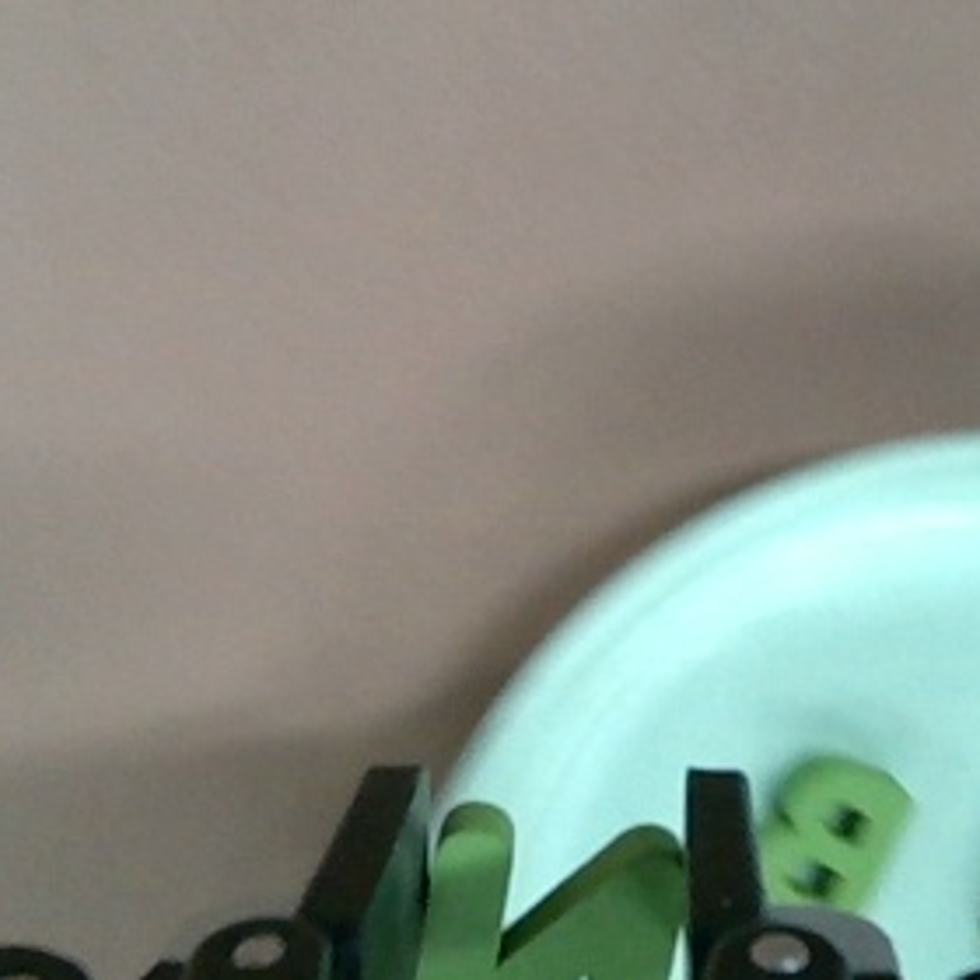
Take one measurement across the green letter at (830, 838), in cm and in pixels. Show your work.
True size: about 2.1 cm
Edge pixels: (773, 812), (885, 863)
Size in the image = sqrt((885 - 773)^2 + (863 - 812)^2) = 123 px
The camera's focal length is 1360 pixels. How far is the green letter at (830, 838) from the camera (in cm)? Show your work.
Depth = focal length * true size / size in the image = 1360 * 2.1 / 123 = 23.2 cm
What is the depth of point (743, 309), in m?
0.235
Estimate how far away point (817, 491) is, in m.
0.221
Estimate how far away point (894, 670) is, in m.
0.237
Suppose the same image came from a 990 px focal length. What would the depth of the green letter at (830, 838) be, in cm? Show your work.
Depth = focal length * true size / size in the image = 990 * 2.1 / 123 = 16.9 cm
